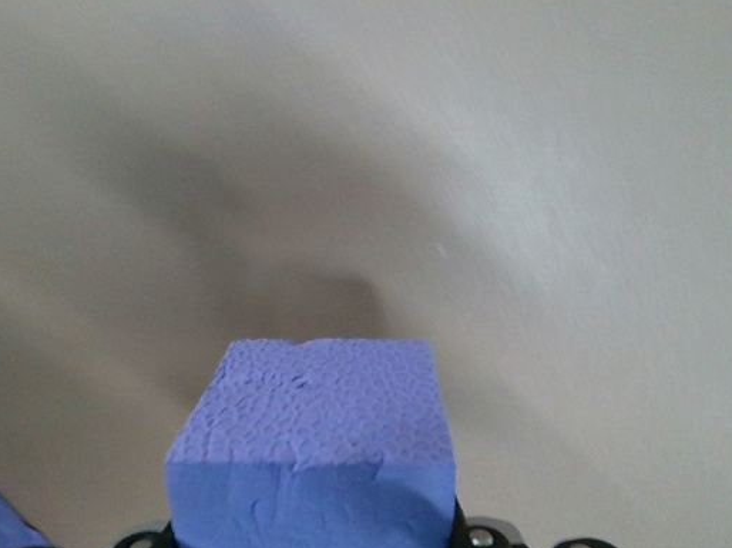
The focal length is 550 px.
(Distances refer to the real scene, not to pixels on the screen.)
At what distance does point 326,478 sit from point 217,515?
0.078 feet

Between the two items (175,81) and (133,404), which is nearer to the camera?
(175,81)

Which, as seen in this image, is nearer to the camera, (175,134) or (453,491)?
(453,491)

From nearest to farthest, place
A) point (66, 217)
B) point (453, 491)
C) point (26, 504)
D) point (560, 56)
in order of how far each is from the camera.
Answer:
point (453, 491) → point (560, 56) → point (66, 217) → point (26, 504)

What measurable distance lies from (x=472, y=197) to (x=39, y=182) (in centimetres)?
17.1

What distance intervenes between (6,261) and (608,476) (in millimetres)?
266

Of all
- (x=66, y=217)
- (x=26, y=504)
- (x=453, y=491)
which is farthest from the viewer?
(x=26, y=504)

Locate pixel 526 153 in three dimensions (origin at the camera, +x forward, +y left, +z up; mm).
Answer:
(206, -59, 45)

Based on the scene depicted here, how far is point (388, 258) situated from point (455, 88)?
0.222ft

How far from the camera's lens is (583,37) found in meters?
0.197

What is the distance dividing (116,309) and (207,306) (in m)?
0.039

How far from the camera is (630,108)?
0.658 feet

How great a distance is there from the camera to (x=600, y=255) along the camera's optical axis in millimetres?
211

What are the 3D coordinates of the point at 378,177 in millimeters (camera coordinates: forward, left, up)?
(210, -5, 37)

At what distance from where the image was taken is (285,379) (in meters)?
0.134

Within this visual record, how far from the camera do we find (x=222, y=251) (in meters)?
0.219

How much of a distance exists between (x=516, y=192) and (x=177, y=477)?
156 millimetres

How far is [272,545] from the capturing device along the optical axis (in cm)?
10.8

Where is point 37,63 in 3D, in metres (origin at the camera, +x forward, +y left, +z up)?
(0.209, 0.125, 0.080)

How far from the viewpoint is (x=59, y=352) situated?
0.760ft

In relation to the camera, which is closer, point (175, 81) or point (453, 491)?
point (453, 491)

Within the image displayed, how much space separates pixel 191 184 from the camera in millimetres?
215

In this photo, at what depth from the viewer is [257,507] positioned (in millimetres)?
106
